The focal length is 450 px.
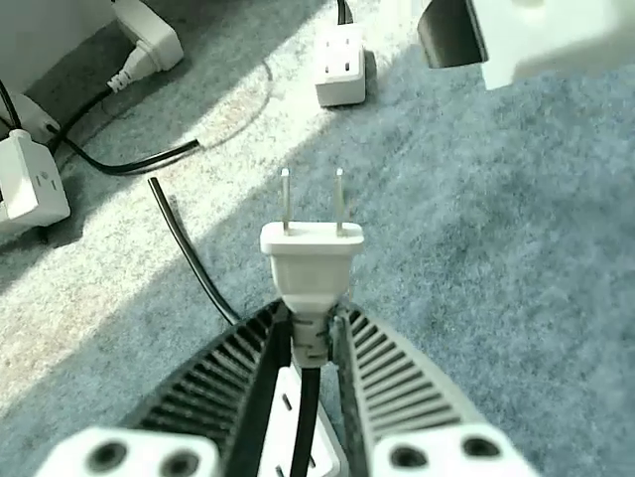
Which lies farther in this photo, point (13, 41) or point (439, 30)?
point (13, 41)

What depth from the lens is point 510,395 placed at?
17.5cm

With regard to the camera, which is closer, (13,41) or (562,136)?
(562,136)

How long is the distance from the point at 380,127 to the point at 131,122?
17.6cm

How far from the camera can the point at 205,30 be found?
34.6cm

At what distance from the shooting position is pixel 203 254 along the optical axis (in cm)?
24.3

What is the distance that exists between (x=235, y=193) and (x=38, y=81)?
233mm

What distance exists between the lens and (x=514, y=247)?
0.668 feet

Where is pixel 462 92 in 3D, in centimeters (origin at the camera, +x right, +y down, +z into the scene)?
(8.2, -8.2, 25.4)

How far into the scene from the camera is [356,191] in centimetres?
24.0

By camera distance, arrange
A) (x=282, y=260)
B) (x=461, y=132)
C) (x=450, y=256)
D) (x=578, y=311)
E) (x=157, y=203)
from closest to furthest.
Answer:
(x=282, y=260)
(x=578, y=311)
(x=450, y=256)
(x=461, y=132)
(x=157, y=203)

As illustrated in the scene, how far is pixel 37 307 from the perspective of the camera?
25.2 centimetres

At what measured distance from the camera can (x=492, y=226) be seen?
0.211 metres

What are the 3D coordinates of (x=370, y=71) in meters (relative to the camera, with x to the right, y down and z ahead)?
(0.033, -0.104, 0.281)

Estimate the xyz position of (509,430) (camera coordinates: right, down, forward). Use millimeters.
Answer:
(72, 72, 169)

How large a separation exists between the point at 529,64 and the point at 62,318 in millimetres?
248

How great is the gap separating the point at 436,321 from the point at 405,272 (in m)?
0.027

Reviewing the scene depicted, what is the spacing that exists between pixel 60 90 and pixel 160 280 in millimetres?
212

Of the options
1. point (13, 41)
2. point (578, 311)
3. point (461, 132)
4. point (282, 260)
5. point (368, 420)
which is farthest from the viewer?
point (13, 41)

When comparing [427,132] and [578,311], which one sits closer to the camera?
[578,311]

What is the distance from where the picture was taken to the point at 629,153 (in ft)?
0.699

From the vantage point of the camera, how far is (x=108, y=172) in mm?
292

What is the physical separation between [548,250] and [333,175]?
11.3 cm
